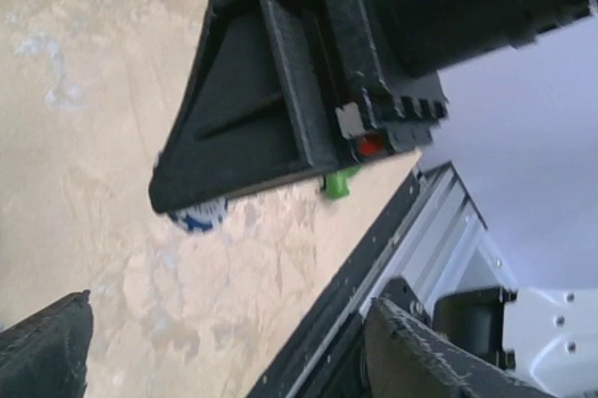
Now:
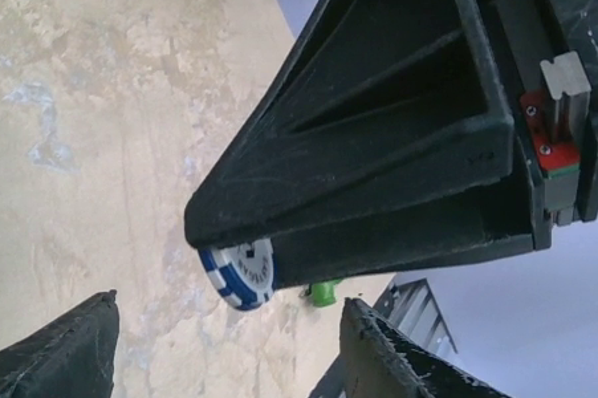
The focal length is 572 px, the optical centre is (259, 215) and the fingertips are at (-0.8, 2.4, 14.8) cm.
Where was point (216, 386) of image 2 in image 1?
[240, 278]
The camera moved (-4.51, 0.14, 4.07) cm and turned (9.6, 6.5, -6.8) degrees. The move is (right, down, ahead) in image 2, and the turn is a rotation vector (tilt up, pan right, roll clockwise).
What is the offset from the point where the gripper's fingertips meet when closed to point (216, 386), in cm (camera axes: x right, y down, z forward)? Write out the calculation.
In image 1: (240, 278)
Lens distortion: small
With the camera's turn undone = (240, 278) rotated by (-9.6, -6.5, 6.8) degrees = (159, 372)
Shift in x = 159 - 216 = -57 px
Pixels from centre = 159 - 259 = -100 px
Depth = (focal length × move right - pixels from centre × move ahead) / shift = (572 × (-4.51) - (-100) × 4.07) / (-57) = (-2579.72 - (-407)) / (-57) = -2172.72 / (-57) = 38.1 cm
Right of the camera = (x - centre x) × depth / focal length = (216 - 259) × 38.1 / 572 = -2.9 cm
Down from the camera = (y - centre y) × depth / focal length = (386 - 215) × 38.1 / 572 = 11.4 cm
Offset = (right, down, depth) - fingertips = (-2.9, 11.4, 38.1) - (-0.8, 2.4, 14.8) = (-2.1, 9.0, 23.3) cm
Between the fingers? no
